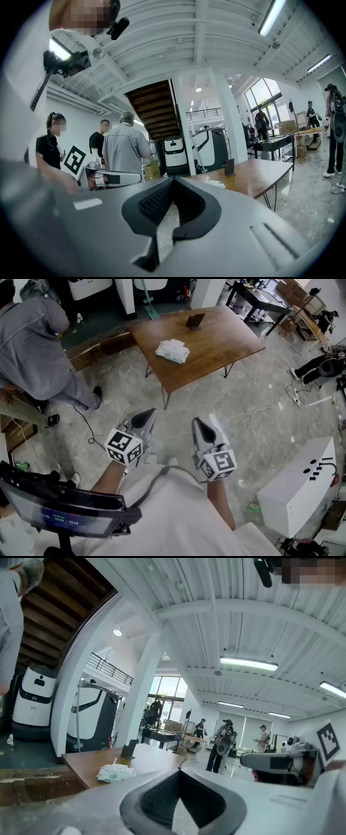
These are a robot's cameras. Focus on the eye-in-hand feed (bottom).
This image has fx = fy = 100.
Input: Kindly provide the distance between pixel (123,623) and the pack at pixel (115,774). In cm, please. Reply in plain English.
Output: The vector from pixel (123,623) to the pack at pixel (115,774) has a length of 654.5 centimetres.
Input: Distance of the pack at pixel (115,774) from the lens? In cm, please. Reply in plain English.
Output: The z-distance from the camera to the pack at pixel (115,774) is 37.6 centimetres.
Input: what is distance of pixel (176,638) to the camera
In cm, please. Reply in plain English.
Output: The camera sees pixel (176,638) at a depth of 221.1 centimetres.
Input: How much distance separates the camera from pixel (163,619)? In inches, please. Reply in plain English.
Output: In this image, the depth of pixel (163,619) is roughly 70.4 inches.
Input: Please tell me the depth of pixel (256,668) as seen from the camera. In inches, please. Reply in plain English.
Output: The distance between the lens and pixel (256,668) is 87.1 inches.
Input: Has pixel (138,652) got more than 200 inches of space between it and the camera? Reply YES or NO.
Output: YES
